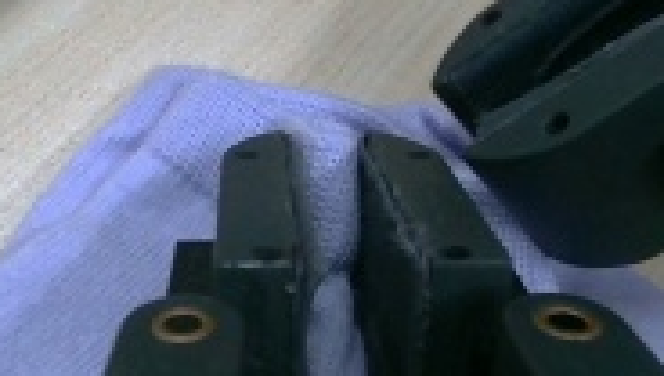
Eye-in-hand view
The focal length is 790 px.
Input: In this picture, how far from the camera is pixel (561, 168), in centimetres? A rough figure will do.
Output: It's about 9 centimetres away.
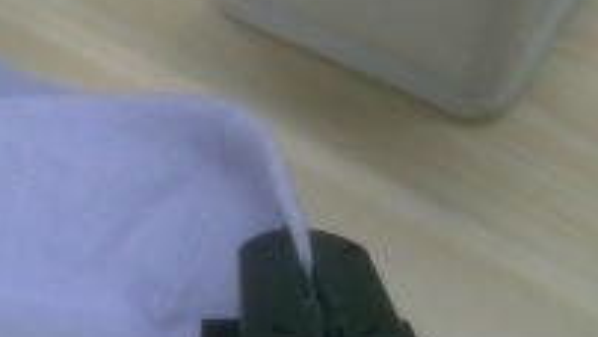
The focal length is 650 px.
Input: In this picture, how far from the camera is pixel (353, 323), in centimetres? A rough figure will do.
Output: It's about 8 centimetres away.
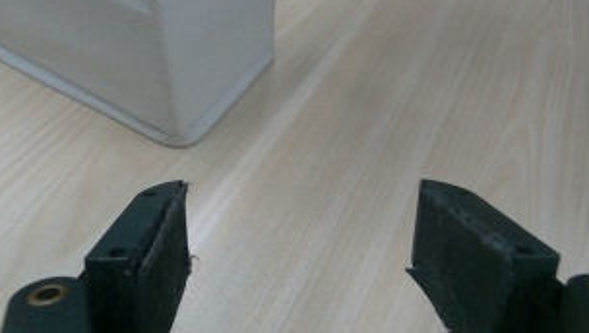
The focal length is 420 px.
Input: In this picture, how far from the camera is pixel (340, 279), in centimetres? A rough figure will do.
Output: It's about 20 centimetres away.
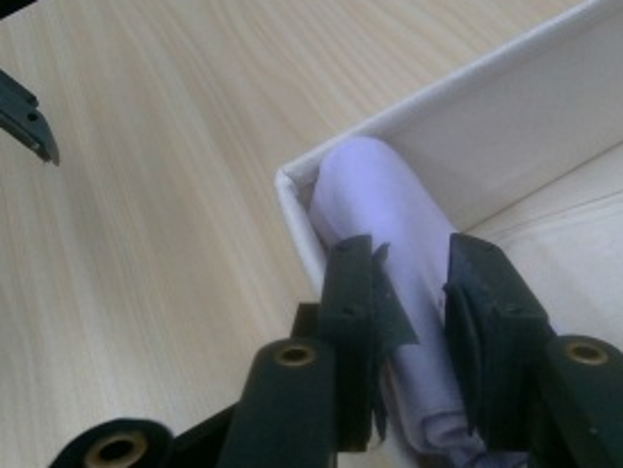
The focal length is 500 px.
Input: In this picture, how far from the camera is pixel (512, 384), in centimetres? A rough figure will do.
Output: It's about 7 centimetres away.
